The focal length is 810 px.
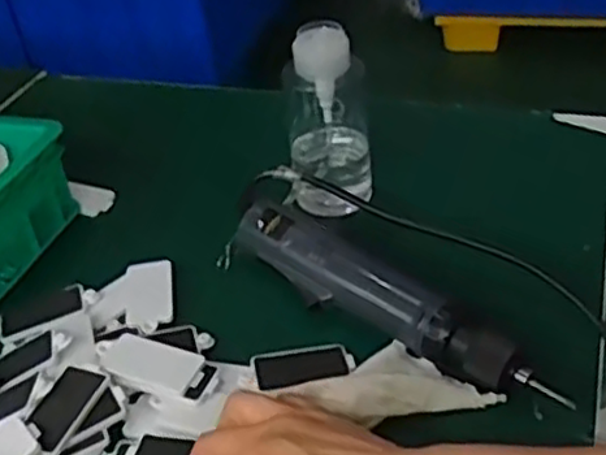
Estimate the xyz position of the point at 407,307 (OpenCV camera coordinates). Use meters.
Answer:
(0.065, 0.050, 0.502)

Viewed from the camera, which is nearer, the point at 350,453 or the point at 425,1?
the point at 350,453

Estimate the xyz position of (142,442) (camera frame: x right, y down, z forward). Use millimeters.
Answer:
(-92, 124, 467)

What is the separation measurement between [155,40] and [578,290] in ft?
5.011

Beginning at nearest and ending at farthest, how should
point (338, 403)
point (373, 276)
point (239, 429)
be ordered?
point (239, 429) < point (338, 403) < point (373, 276)

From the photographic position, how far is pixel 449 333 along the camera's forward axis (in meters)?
0.480

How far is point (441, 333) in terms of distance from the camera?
48.2 cm

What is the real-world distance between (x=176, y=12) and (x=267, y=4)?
10.06 inches

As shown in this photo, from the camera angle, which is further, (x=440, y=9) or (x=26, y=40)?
(x=440, y=9)

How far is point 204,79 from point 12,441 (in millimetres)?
1465

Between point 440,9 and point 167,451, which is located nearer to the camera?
point 167,451

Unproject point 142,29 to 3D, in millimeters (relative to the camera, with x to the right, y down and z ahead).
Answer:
(-365, -451, 1868)

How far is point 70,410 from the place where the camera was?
0.474 meters

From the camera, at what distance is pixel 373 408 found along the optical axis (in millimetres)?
462

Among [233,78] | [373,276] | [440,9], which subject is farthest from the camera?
[440,9]

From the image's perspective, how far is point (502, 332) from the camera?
0.473 meters

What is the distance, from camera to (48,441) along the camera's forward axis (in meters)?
0.456

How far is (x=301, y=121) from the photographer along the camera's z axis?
60.9 centimetres

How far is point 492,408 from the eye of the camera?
1.536ft

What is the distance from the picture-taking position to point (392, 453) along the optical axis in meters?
0.364

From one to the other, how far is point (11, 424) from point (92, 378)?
0.170 feet

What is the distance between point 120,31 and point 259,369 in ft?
5.048

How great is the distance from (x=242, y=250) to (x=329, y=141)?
125 millimetres
